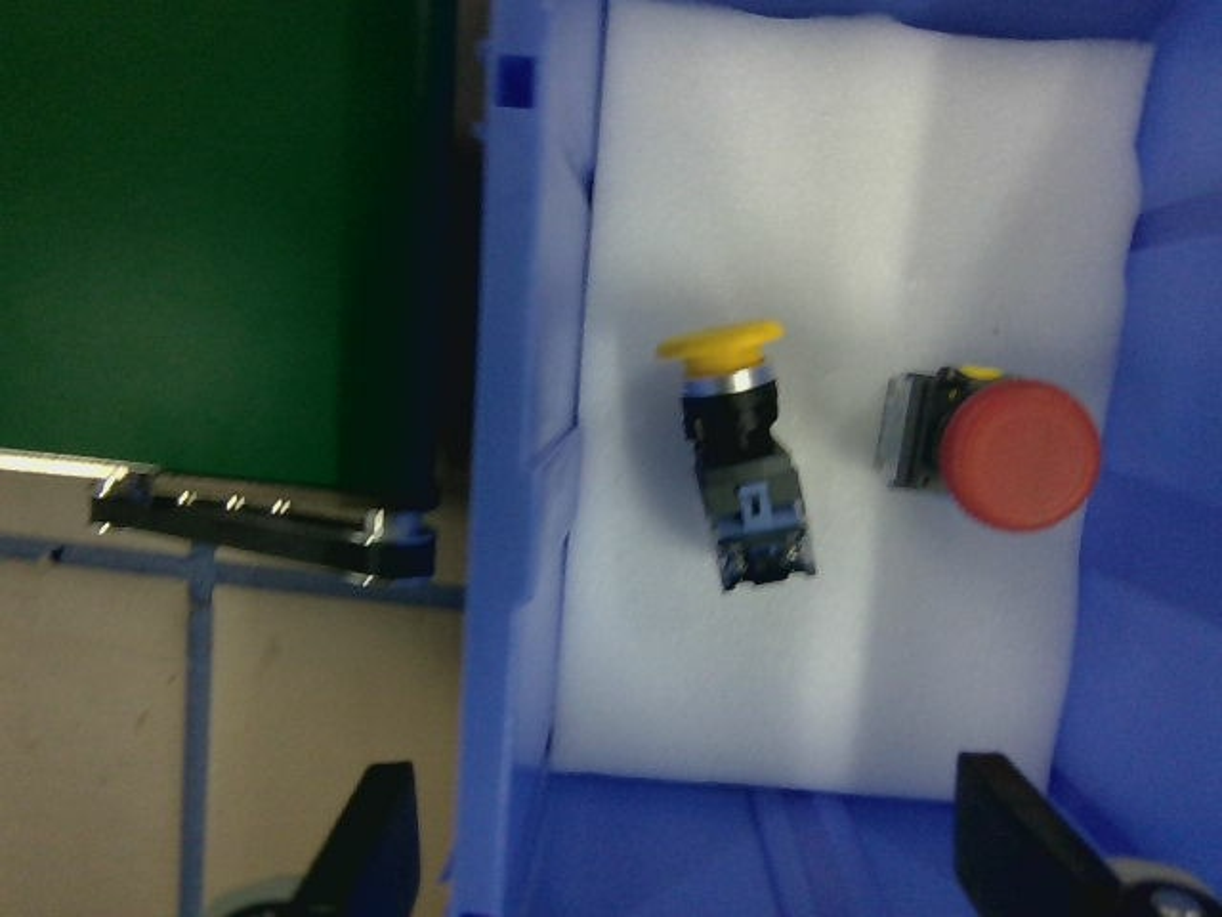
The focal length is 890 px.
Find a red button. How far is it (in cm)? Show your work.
Location: (1020, 447)
Endpoints: (940, 455), (1100, 455)
Span in the image = 1100 - 940 = 160 px
Real span ≈ 3.7 cm
Depth = focal length · real span / span in the image = 890 · 3.7 / 160 = 20.6 cm
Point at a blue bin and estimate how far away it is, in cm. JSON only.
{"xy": [548, 841], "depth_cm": 27.9}
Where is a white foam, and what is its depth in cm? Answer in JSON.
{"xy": [909, 195], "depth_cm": 28.5}
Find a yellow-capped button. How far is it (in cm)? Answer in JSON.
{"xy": [728, 348], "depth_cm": 25.6}
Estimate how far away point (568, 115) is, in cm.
22.0
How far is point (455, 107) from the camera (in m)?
0.26
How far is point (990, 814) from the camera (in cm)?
13.2
